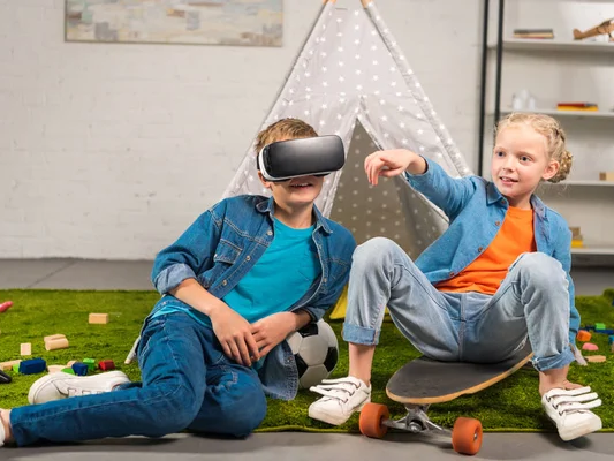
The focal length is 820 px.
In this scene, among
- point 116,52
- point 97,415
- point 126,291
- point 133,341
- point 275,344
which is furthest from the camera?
point 116,52

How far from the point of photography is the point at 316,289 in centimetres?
209

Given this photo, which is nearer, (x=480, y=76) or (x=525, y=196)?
(x=525, y=196)

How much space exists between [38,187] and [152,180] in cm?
74

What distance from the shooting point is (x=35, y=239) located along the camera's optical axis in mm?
5367

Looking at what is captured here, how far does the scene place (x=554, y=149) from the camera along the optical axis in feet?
6.90

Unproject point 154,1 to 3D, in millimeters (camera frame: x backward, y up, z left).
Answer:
(-5249, 1461, 971)

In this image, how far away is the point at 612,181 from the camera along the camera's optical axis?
17.1 feet

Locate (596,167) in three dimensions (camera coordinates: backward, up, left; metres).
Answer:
(-5.49, 0.42, -1.92)

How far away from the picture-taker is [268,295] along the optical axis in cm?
206

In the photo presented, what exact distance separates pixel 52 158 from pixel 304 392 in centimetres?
367

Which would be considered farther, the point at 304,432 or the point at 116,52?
the point at 116,52

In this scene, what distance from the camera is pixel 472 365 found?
2012 millimetres

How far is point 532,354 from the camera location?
1.93 meters

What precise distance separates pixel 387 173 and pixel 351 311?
0.33m

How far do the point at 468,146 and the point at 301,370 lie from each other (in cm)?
366

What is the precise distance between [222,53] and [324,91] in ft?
8.35

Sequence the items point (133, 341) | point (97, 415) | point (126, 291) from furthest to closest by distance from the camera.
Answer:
point (126, 291), point (133, 341), point (97, 415)

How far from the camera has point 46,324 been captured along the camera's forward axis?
3.15m

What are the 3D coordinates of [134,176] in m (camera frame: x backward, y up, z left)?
(-5.37, 0.35, 1.13)

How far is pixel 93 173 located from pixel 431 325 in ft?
12.6

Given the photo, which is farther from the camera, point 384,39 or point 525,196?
point 384,39

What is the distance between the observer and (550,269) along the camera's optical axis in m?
1.79
